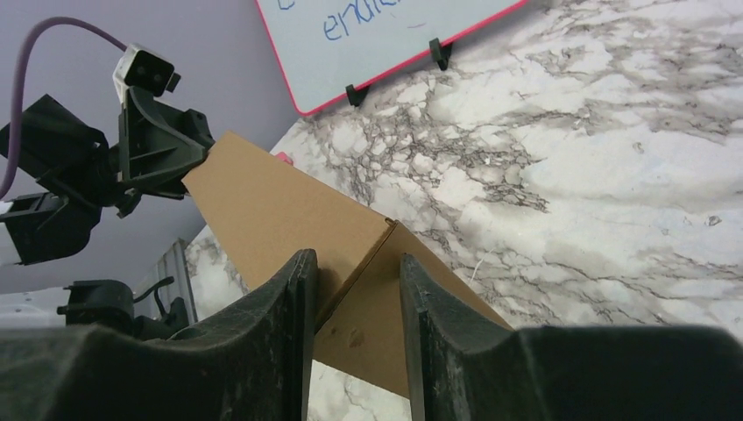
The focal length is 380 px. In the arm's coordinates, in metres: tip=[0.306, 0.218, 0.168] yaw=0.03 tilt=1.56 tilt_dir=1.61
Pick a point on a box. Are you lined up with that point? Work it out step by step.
Box: pixel (263, 206)
Going straight down, the gripper lands at: (360, 261)
Gap right in the image ≈ -0.063 m
Gap up in the image ≈ 0.055 m
Image right, in the arm's axes = (cos(yaw), sin(yaw)) = (cos(0.03), sin(0.03)) = (1.000, 0.030)
Image up, in the arm's axes = (-sin(yaw), cos(yaw)) = (-0.030, 1.000)
Move = gap right × image right + gap up × image up = -0.063 × (1.000, 0.030) + 0.055 × (-0.030, 1.000) = (-0.065, 0.053) m
Target = tip + move = (0.306, 0.218) + (-0.065, 0.053) = (0.241, 0.271) m
Length of the move = √((-0.065)² + 0.053²) = 0.084 m
Lined up (within 0.02 m)? 0.084 ≥ 0.02, so no
